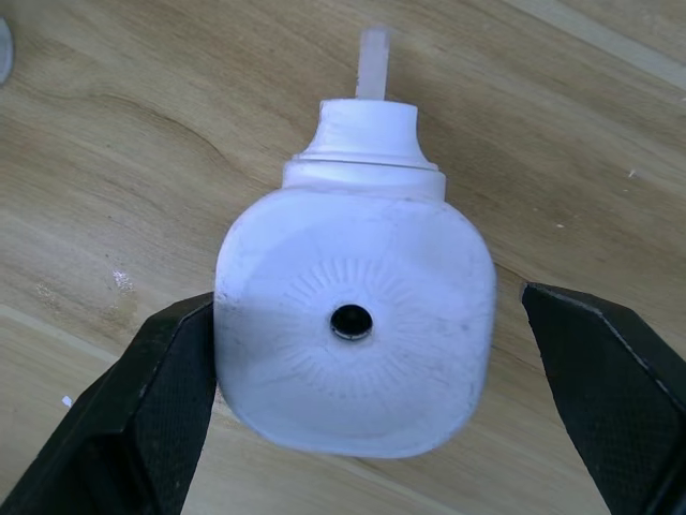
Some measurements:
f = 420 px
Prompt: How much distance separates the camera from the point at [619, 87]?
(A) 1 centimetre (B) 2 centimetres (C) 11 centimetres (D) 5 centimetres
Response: C

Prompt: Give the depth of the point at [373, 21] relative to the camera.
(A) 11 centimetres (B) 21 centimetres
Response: A

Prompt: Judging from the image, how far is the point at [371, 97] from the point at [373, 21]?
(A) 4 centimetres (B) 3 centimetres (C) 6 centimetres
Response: B

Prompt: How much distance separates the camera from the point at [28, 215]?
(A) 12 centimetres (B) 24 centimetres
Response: A

